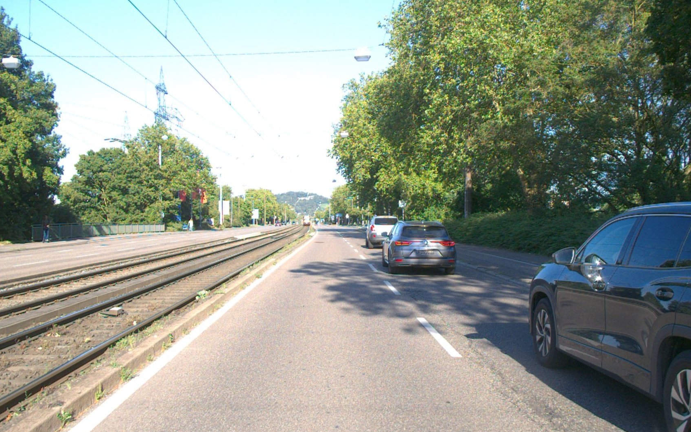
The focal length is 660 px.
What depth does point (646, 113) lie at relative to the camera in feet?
82.4

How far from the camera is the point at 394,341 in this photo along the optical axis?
8.23m

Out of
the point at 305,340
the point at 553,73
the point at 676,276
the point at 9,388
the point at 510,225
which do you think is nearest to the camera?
the point at 676,276

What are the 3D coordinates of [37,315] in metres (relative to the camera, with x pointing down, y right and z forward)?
(1.67, -5.44, 11.60)

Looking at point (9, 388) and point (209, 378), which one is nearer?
point (209, 378)

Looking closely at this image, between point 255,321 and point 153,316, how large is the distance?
11.0ft

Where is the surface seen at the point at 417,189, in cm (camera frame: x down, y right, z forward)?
(-285, 830, 7569)

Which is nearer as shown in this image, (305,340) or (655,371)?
(655,371)

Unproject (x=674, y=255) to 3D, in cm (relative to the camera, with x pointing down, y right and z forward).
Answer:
(27, 233, 465)

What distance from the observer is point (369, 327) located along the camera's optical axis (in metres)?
9.28

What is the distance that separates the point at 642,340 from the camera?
16.1 feet

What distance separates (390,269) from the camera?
58.3ft

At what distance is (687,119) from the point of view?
25.1m

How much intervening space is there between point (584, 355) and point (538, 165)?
2468cm

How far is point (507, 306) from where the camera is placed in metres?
11.5

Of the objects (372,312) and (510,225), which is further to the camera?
(510,225)

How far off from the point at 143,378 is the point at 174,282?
12.7 metres

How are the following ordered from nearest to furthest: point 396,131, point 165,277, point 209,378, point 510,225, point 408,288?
point 209,378 < point 408,288 < point 165,277 < point 510,225 < point 396,131

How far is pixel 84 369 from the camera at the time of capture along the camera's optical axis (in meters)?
7.72

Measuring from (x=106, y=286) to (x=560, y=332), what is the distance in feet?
45.3

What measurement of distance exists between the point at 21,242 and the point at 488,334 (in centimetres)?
4528

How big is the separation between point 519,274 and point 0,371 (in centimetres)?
1319

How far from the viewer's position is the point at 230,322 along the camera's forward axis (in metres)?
9.66
